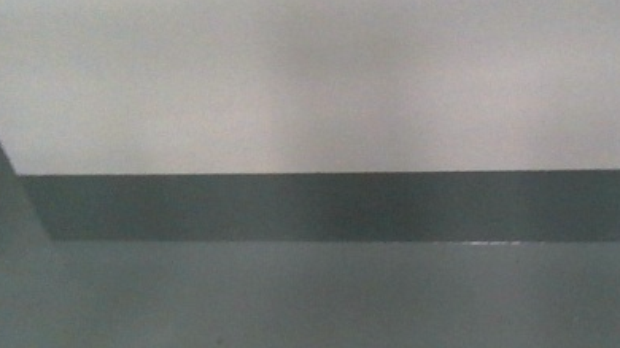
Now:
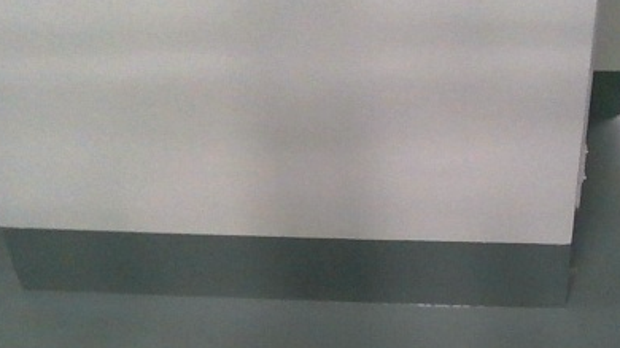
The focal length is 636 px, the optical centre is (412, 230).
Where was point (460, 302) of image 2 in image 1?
[520, 239]
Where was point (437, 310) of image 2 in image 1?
[495, 248]
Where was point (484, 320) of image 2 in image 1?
[547, 258]
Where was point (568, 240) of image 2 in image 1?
out of view
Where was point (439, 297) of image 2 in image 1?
[496, 234]
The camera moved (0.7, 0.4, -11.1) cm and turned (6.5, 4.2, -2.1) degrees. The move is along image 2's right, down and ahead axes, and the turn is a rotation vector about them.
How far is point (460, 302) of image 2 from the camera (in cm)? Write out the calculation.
In image 1: (520, 239)
Lens distortion: small
Corrected for the turn = (520, 239) rotated by (-6.5, -4.2, 2.1) degrees = (471, 314)
Parallax in y = 314 − 302 = 12 px
Pixels from centre = 314 − 230 = 84 px
Depth = (focal length × move down − pixels from centre × move ahead) / parallax = (636 × 0.4 − 84 × (-11.1)) / 12 = (254.4 − (-932.4)) / 12 = 1186.8 / 12 = 98.9 cm
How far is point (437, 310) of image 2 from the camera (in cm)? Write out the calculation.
In image 1: (495, 248)
Lens distortion: small
Corrected for the turn = (495, 248) rotated by (-6.5, -4.2, 2.1) degrees = (446, 323)
Parallax in y = 323 − 310 = 13 px
Pixels from centre = 323 − 230 = 93 px
Depth = (focal length × move down − pixels from centre × move ahead) / parallax = (636 × 0.4 − 93 × (-11.1)) / 13 = (254.4 − (-1032.3)) / 13 = 1286.7 / 13 = 99.0 cm
